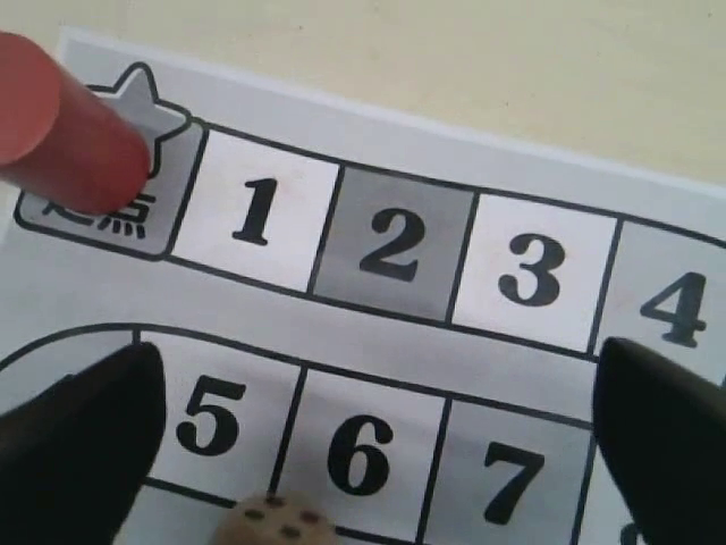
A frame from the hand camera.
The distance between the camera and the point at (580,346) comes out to 7 in.
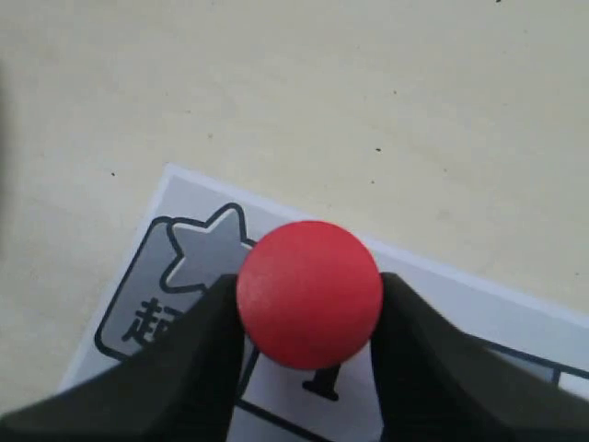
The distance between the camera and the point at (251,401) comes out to 6 in.
